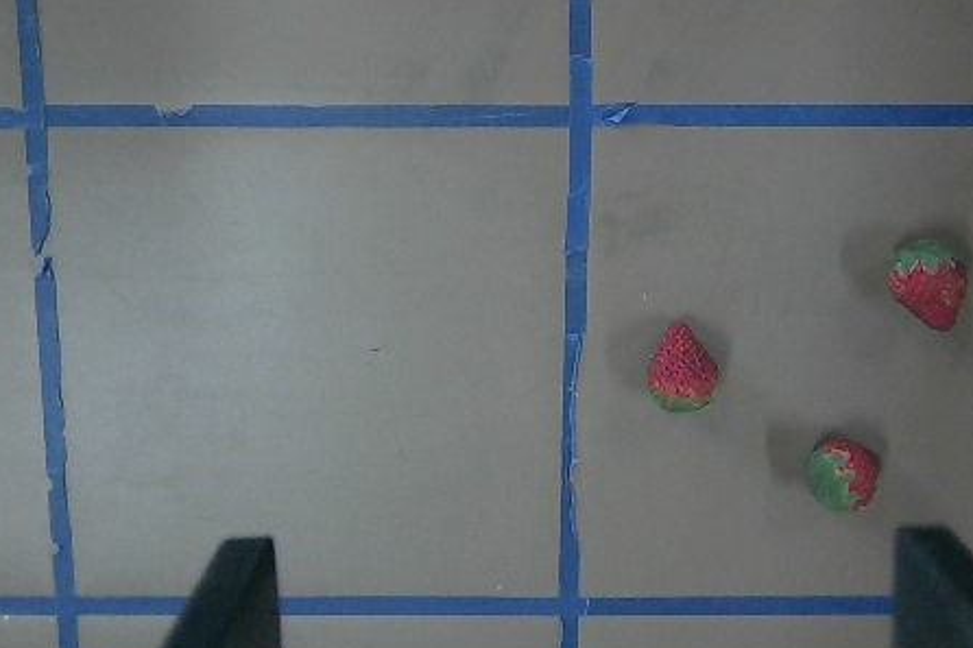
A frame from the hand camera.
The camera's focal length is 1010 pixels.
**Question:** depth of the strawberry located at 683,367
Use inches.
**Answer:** Close to 17.6in.

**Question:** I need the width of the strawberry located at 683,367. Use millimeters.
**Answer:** Around 31mm, I'd say.

